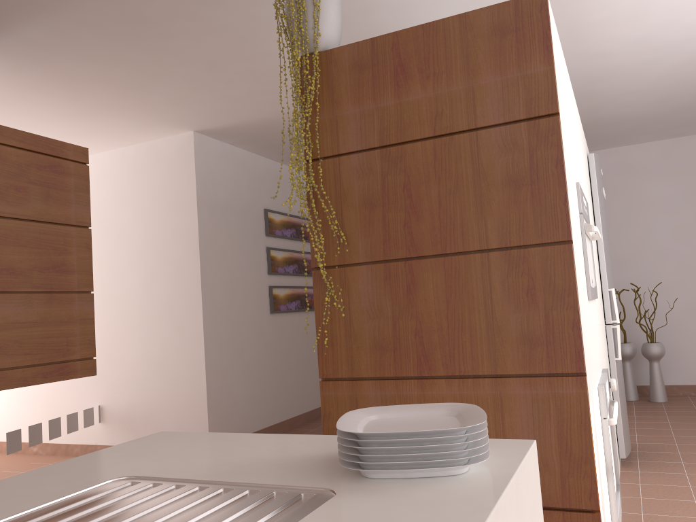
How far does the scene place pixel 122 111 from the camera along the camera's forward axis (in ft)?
13.4

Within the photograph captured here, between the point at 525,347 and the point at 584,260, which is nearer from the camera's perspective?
the point at 525,347

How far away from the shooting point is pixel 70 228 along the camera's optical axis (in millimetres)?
3056

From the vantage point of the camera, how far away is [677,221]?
19.3 feet

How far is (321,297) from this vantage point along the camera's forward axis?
2182 millimetres

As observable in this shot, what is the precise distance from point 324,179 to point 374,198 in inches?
8.4

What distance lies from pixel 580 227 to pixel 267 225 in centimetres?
353

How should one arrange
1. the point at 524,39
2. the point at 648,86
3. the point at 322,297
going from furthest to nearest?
1. the point at 648,86
2. the point at 322,297
3. the point at 524,39

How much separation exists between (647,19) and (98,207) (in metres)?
4.18

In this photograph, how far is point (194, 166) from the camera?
4.61 meters

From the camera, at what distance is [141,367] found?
4.74 m

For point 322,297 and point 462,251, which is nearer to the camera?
point 462,251

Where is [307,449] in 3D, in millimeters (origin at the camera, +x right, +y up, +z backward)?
(-72, -337, -1076)

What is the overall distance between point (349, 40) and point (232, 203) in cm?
211

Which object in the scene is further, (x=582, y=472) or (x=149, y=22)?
(x=149, y=22)

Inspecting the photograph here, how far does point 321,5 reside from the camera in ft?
7.24

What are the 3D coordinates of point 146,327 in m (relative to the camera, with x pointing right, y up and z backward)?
(-1.58, -0.53, -4.74)

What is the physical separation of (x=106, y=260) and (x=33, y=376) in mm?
2290

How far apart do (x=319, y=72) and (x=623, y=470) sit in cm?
288

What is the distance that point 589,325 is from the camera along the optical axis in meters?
2.21

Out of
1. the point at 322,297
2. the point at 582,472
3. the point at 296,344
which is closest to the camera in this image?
the point at 582,472

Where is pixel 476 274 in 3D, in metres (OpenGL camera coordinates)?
(0.42, -0.05, -1.95)

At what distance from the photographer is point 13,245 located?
9.06ft
